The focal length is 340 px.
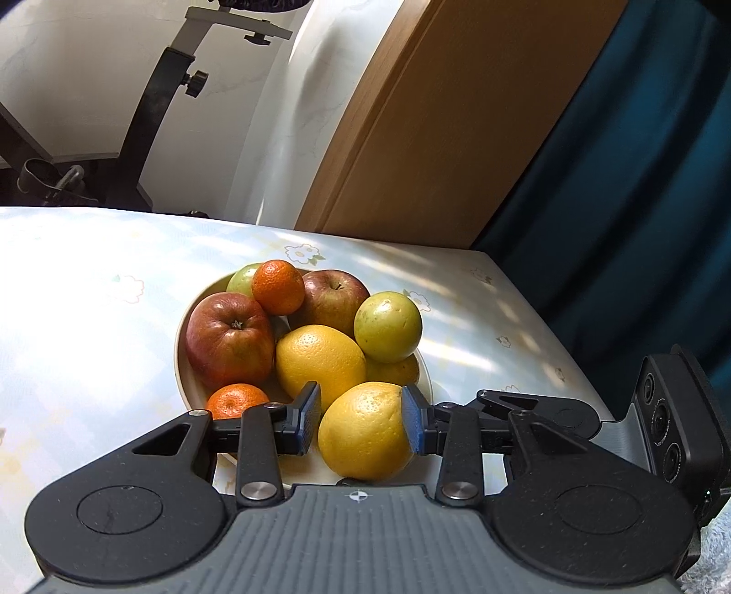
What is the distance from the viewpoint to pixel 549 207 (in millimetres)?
541

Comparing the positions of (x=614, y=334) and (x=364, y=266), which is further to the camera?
(x=614, y=334)

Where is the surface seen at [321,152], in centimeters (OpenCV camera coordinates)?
(-5.6, -22.7, 45.8)

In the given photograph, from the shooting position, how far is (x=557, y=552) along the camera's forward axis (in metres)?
0.040

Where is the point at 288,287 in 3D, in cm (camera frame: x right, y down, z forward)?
(-4.6, -1.4, 21.9)

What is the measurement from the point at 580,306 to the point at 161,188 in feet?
3.589

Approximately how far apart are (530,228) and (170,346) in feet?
2.017

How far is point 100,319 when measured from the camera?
20.4 centimetres

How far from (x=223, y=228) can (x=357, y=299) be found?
19.2cm

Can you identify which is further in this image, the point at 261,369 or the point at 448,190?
the point at 448,190

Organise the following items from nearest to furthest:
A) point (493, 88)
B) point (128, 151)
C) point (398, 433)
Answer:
point (398, 433), point (493, 88), point (128, 151)

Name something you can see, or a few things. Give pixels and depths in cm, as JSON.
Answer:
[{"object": "large yellow orange", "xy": [366, 434], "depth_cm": 14.5}, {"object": "dark blue curtain", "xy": [640, 206], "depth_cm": 41.0}, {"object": "green apple", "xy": [387, 327], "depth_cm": 21.7}, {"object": "wooden panel", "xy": [434, 137], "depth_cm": 40.0}, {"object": "cream bowl", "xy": [183, 366], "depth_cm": 18.9}]

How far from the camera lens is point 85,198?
0.364m

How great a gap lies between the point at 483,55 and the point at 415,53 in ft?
0.319

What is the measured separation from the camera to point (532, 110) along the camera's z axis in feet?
1.341

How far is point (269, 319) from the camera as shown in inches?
8.62

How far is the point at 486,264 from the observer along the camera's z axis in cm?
59.2

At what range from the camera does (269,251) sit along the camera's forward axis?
0.349 meters
